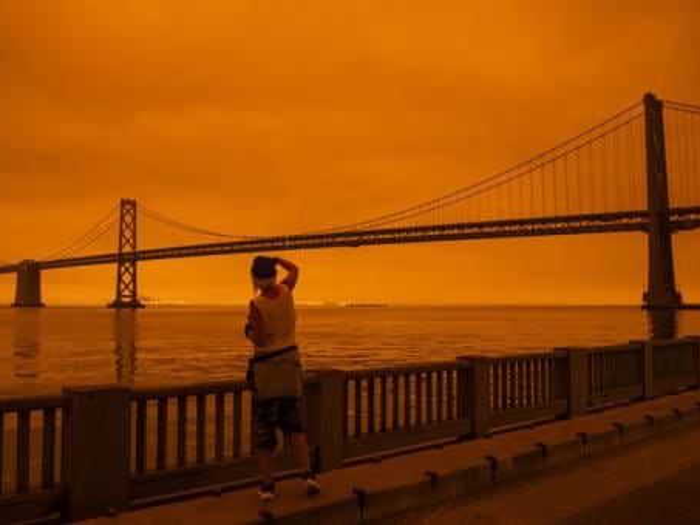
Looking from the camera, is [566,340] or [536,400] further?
[566,340]

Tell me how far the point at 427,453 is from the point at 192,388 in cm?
253

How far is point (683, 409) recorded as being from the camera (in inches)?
388

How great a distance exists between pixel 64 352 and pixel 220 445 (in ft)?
94.7

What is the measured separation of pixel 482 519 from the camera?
5.42m

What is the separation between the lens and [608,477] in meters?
6.79

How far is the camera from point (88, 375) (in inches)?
832

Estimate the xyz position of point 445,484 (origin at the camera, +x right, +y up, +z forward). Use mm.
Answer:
(789, -1835, 6052)

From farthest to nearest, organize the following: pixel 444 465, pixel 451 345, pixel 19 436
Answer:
pixel 451 345 → pixel 444 465 → pixel 19 436

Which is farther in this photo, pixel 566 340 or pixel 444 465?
pixel 566 340

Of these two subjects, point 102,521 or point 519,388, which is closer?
point 102,521

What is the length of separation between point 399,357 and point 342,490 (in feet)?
75.3

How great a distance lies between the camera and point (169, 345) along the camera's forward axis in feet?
125

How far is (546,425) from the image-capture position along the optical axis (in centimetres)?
856

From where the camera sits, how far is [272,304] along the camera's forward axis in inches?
207

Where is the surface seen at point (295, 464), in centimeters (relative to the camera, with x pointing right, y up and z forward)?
(-47, -174, 622)

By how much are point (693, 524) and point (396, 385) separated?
2712 mm

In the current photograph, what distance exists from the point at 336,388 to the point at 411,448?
1329 mm

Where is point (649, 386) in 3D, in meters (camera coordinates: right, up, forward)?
(4.50, -1.88, 11.19)

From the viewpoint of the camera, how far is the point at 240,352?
3200cm

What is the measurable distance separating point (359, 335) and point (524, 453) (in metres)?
45.1

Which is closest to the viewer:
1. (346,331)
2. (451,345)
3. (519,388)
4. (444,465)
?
(444,465)

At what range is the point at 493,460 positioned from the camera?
660 centimetres
